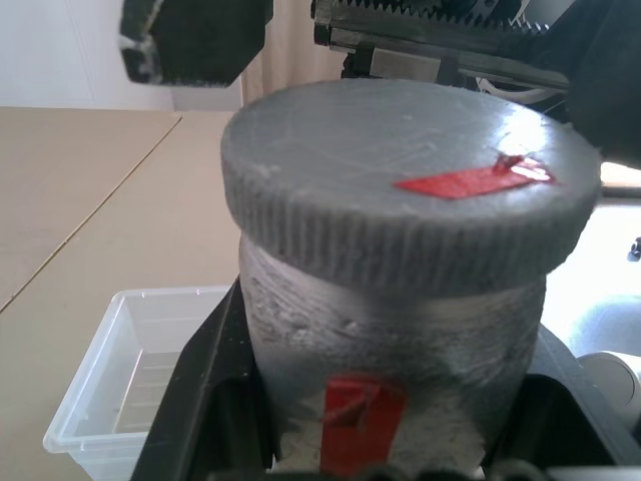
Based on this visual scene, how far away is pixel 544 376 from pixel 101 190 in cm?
49.7

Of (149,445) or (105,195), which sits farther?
(105,195)

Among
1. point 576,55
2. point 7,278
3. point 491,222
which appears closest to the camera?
point 491,222

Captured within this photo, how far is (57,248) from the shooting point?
364 millimetres

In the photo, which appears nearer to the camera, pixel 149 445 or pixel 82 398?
pixel 149 445

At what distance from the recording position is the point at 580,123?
0.07 metres

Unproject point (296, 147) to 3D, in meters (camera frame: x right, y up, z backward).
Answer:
(-0.004, 0.014, -0.060)

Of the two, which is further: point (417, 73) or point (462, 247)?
point (417, 73)

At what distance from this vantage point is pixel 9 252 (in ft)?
1.17

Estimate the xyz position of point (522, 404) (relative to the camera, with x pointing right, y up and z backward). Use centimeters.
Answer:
(3.3, -2.6, -6.3)

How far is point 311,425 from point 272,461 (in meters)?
0.01

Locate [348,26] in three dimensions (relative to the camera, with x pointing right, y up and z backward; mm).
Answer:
(6, 50, -92)

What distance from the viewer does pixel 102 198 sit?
443 mm

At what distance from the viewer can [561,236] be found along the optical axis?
5.2 cm

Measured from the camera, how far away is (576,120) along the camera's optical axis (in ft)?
0.24

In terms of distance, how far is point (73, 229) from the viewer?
1.273 ft

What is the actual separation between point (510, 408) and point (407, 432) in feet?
0.06

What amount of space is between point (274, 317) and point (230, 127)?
0.03 metres

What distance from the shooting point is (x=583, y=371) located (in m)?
0.06

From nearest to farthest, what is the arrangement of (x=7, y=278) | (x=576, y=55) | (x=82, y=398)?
(x=576, y=55), (x=82, y=398), (x=7, y=278)

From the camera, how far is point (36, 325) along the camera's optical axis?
0.936 ft

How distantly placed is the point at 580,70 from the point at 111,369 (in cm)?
24.8
